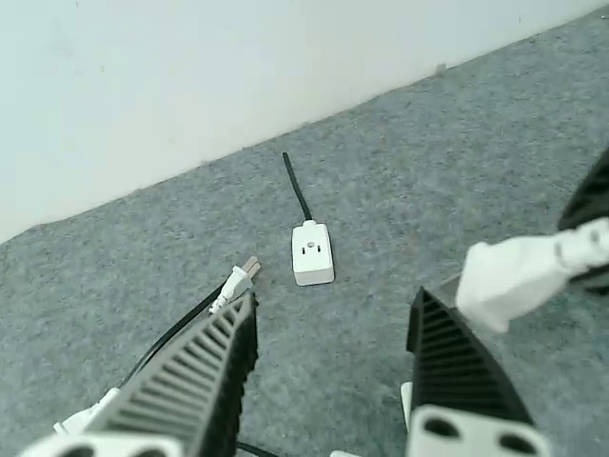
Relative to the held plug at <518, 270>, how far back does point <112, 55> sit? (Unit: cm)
About 27.0 cm.

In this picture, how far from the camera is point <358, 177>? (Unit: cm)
About 41.6 cm.

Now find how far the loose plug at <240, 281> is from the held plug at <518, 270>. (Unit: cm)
About 23.6 cm.

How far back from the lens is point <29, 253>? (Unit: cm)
About 41.4 cm.

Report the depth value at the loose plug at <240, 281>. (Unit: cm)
About 32.2 cm.

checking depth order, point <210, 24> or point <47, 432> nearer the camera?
Point <47, 432>.

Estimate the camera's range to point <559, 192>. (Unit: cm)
About 35.8 cm.

